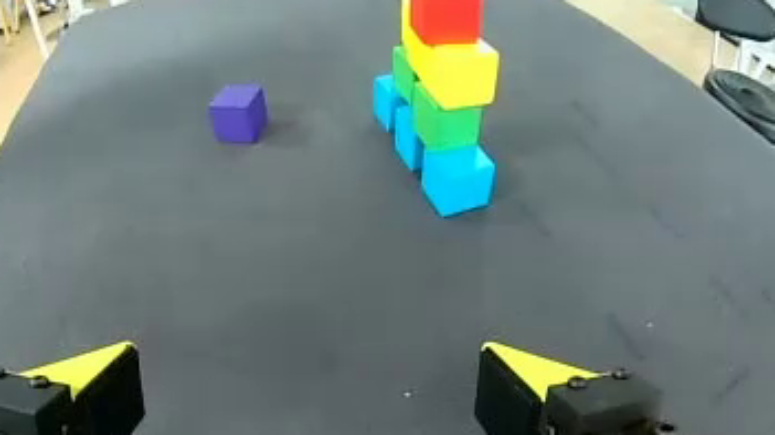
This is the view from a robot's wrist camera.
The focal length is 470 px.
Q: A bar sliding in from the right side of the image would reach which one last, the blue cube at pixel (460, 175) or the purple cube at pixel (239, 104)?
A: the purple cube
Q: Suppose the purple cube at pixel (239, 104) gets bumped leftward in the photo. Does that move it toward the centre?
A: no
